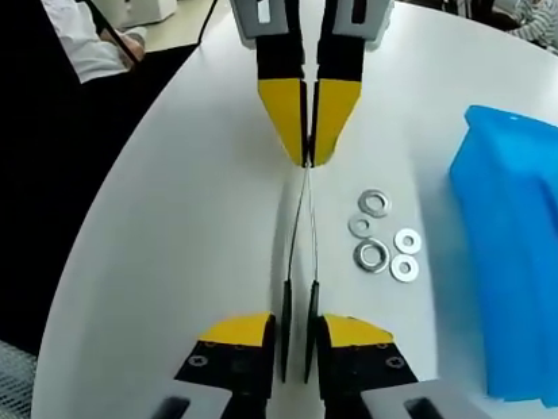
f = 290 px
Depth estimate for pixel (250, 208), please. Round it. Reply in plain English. Pixel (250, 208) sits about 16 cm away.
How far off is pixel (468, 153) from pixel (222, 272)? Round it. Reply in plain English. It comes to 16 cm.
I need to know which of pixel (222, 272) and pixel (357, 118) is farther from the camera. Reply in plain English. Pixel (357, 118), I'd say.
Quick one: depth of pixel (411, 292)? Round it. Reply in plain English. I'd say 13 cm.
